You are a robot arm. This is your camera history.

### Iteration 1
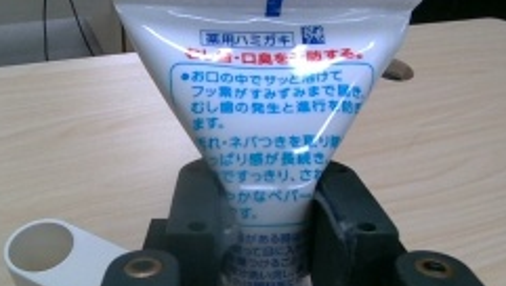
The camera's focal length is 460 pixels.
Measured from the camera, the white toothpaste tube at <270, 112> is 8.5 centimeters away.
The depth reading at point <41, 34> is 131.4 centimeters.
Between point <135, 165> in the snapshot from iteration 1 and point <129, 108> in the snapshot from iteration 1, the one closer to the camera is point <135, 165> in the snapshot from iteration 1.
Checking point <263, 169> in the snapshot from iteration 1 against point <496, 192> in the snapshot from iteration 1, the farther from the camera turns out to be point <496, 192> in the snapshot from iteration 1.

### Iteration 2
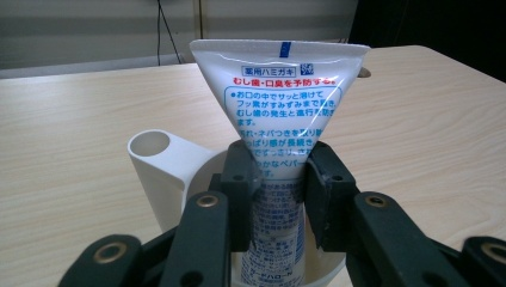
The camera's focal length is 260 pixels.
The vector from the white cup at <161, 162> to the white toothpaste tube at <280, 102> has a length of 7.3 centimeters.
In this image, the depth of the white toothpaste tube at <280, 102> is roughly 8.1 centimeters.
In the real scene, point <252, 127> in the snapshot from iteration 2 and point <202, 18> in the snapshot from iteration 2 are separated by 139.1 centimeters, point to point.
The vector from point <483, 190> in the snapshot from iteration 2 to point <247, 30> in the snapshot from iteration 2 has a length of 137.8 centimeters.
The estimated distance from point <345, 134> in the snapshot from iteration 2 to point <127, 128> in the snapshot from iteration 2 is 25.1 centimeters.
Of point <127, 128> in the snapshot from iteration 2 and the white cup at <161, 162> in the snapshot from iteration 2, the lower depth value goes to the white cup at <161, 162> in the snapshot from iteration 2.
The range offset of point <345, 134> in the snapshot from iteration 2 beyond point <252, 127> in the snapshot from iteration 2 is 22.6 centimeters.
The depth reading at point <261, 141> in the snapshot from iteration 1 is 8.5 centimeters.
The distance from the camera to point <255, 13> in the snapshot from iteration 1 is 8.8 centimeters.
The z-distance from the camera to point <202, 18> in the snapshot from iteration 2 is 130.0 centimeters.
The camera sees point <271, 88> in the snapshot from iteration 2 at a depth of 8.1 centimeters.
